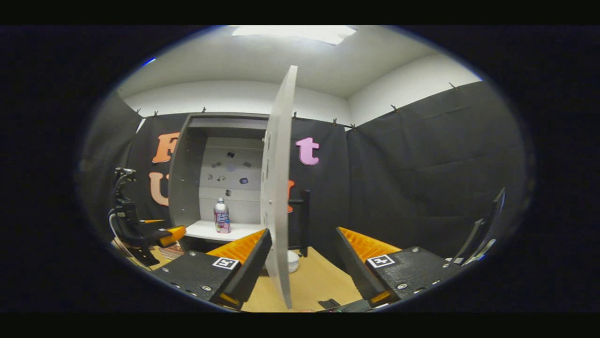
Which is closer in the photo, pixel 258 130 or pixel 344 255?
pixel 344 255

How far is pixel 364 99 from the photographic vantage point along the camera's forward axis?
1393 mm

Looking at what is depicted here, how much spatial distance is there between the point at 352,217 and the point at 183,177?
1.31 meters

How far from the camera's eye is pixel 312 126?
51.67 inches

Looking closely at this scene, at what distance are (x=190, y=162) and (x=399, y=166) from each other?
51.64 inches

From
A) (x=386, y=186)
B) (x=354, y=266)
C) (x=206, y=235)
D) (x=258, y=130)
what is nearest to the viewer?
(x=354, y=266)

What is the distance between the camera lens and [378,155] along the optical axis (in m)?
1.11

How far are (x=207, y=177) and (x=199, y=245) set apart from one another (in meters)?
0.49

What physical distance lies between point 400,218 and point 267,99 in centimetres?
168.9

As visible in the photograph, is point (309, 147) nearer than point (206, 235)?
No

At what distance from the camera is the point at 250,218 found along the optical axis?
0.83 meters

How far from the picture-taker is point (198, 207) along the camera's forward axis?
723mm

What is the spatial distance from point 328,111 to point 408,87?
0.99 metres

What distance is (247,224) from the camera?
810mm

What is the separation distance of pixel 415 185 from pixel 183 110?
205.2 cm

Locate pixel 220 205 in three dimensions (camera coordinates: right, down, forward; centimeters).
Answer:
(-35.8, 16.4, 57.7)

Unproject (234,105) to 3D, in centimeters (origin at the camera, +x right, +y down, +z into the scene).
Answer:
(-63.9, -72.5, 119.1)

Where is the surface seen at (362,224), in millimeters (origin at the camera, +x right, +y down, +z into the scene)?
(532, 508, 1136)

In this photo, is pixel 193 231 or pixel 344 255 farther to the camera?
pixel 193 231

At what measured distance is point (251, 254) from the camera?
3.27 inches

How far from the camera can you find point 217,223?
0.56 m

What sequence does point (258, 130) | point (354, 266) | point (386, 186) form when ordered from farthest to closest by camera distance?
1. point (386, 186)
2. point (258, 130)
3. point (354, 266)

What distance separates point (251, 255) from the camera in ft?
0.27
